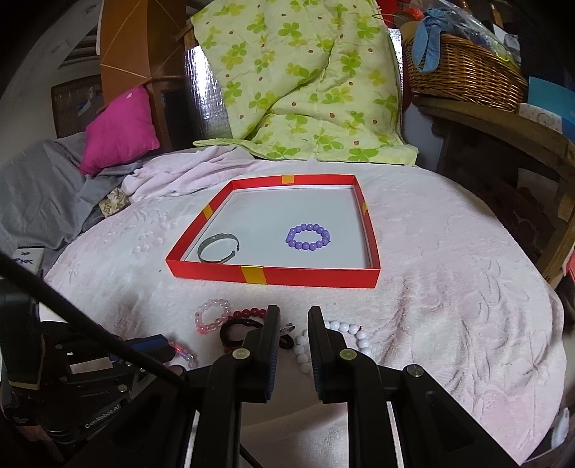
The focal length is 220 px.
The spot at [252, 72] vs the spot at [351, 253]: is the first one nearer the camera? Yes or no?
No.
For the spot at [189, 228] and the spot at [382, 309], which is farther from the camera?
The spot at [189, 228].
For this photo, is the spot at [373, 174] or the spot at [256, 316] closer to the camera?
The spot at [256, 316].
